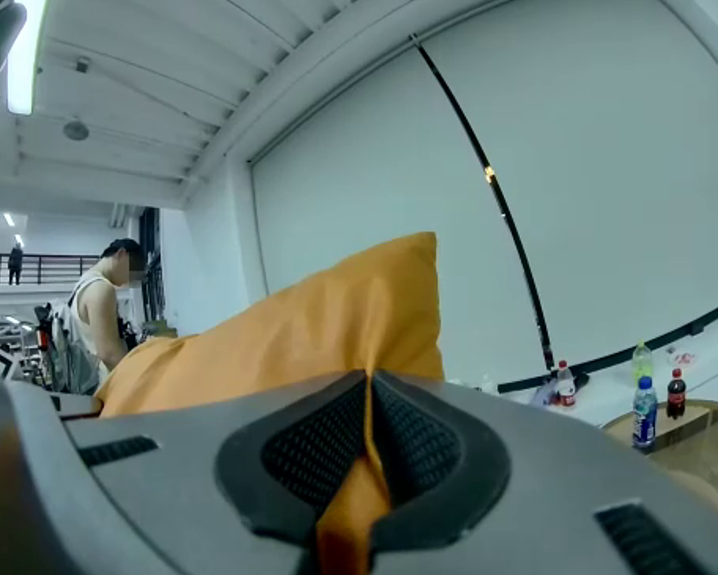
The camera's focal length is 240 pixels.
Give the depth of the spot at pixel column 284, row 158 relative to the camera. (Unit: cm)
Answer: Roughly 169.0 centimeters.
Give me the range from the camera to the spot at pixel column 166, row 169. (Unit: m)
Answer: Roughly 1.964 meters.
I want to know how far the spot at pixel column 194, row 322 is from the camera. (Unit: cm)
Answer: Roughly 237.1 centimeters.
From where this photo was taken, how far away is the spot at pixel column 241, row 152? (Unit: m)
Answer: Roughly 1.809 meters.
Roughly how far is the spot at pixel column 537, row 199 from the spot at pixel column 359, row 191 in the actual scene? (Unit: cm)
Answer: Roughly 97.2 centimeters.
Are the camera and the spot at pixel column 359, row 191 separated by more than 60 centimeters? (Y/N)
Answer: Y.
